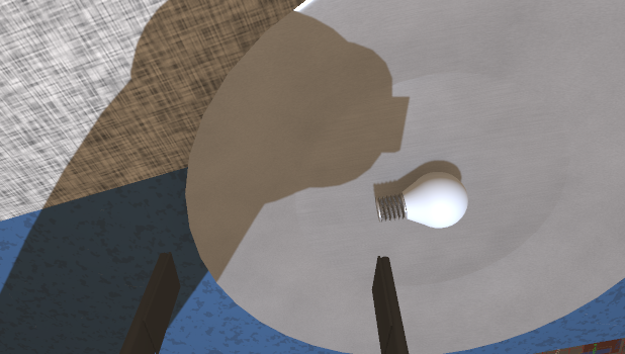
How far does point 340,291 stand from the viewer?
0.264 meters

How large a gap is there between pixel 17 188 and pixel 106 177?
51 millimetres

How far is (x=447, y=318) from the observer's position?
276 mm

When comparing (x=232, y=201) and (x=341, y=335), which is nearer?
(x=232, y=201)

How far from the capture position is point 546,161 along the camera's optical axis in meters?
0.211

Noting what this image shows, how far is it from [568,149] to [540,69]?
5.4cm

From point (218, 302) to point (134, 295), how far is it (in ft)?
0.192

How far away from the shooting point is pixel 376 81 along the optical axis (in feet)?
0.590

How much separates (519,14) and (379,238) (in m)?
0.137

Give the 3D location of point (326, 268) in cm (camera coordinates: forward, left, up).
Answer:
(25.4, -0.9, -5.9)

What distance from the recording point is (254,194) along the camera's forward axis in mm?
209

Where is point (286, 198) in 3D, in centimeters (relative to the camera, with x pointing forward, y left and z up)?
(21.9, 1.4, -1.2)

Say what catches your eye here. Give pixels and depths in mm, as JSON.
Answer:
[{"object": "bulb", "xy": [427, 201], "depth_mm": 194}, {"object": "plate", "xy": [477, 95], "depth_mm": 187}]

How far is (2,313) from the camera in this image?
0.921ft

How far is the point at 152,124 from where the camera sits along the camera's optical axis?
0.196 metres

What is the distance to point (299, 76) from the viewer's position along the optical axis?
168 mm
